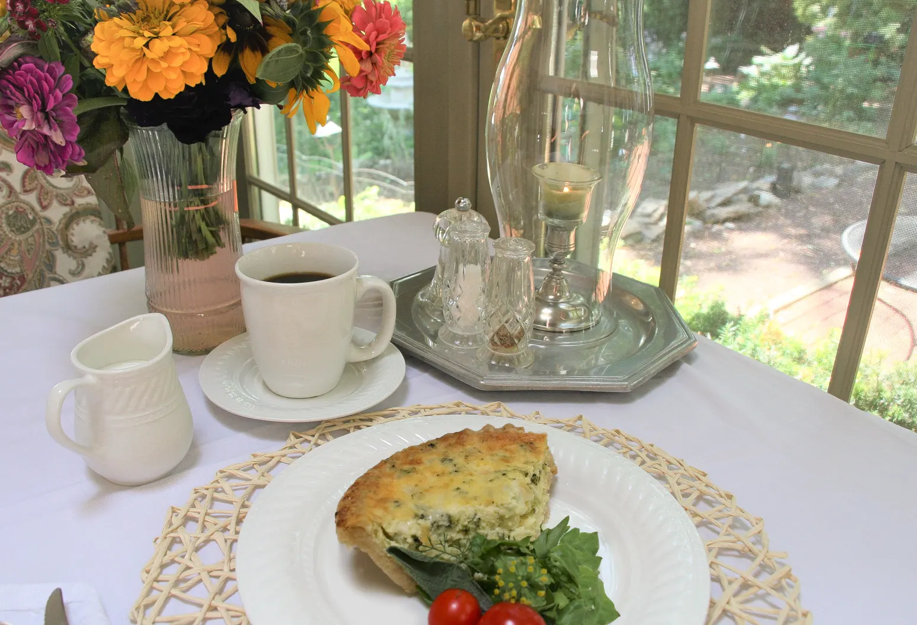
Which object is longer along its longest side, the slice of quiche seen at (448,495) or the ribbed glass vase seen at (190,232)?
The ribbed glass vase.
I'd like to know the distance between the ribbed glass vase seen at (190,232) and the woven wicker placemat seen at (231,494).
23.4 cm.
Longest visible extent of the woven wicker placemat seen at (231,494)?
36.9 cm.
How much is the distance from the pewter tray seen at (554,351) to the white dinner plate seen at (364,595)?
31.8 cm.
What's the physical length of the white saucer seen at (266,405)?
14.9 cm.
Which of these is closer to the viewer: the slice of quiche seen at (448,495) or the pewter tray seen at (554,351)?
The slice of quiche.
